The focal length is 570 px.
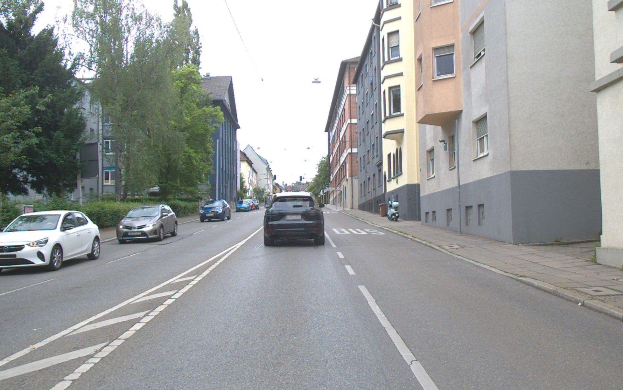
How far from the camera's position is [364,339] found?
651 cm

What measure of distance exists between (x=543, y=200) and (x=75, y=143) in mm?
20568

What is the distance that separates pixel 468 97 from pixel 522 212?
5890 mm

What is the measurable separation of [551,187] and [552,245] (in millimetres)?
1714

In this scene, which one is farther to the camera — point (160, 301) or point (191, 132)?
point (191, 132)

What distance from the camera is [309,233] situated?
56.4 ft

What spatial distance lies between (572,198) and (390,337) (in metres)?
12.5

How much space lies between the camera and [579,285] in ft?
31.8

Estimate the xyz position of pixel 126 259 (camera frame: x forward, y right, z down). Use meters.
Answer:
(16.90, -5.50, 1.81)

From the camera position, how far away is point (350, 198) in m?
73.9

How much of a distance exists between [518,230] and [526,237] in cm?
30

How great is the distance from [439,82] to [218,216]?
23219 millimetres

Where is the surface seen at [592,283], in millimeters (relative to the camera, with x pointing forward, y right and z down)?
(9814, 4907, 1474)

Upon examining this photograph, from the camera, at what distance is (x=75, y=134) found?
25.5 metres

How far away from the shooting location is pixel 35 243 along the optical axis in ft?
45.2

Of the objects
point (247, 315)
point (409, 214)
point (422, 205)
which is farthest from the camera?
point (409, 214)

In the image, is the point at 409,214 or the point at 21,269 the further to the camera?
the point at 409,214

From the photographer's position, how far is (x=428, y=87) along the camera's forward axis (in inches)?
885

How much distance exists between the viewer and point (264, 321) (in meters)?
7.50

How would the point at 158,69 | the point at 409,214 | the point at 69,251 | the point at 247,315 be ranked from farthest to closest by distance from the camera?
the point at 158,69 > the point at 409,214 > the point at 69,251 > the point at 247,315

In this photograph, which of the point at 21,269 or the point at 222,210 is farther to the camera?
the point at 222,210

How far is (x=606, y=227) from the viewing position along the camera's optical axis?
11902 millimetres

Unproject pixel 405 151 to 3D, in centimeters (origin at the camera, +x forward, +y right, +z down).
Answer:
(3469, 580, -252)
